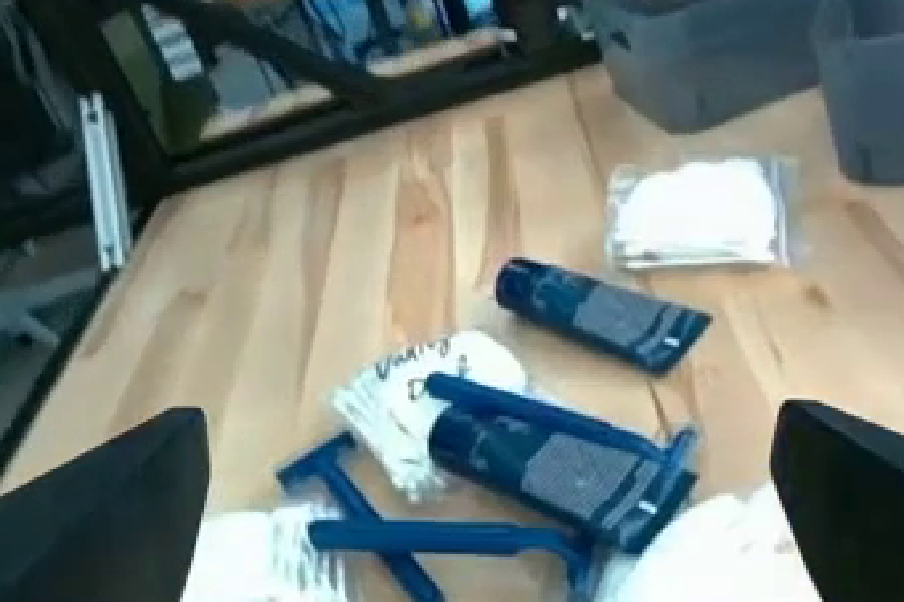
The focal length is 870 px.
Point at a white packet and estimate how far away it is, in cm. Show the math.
Position in the image: (695, 216)
Edges: (607, 216), (792, 209)
Span in the image = √((792 - 607)² + (216 - 209)²) = 185 px
True span ≈ 9.4 cm
Depth = focal length · true span / span in the image = 870 · 9.4 / 185 = 44.2 cm
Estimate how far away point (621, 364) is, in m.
0.40
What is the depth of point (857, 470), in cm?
9.0
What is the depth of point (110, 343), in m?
0.59
